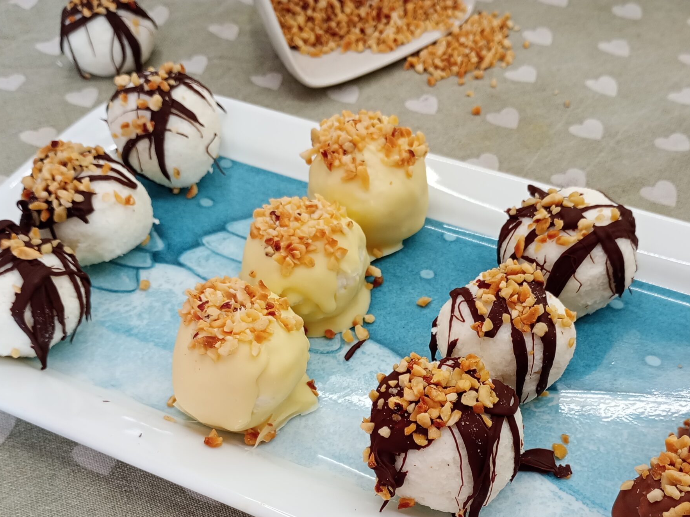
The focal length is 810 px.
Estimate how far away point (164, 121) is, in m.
0.241
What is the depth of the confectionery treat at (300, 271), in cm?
22.0
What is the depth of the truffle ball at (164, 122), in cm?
25.8
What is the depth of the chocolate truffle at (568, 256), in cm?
23.2
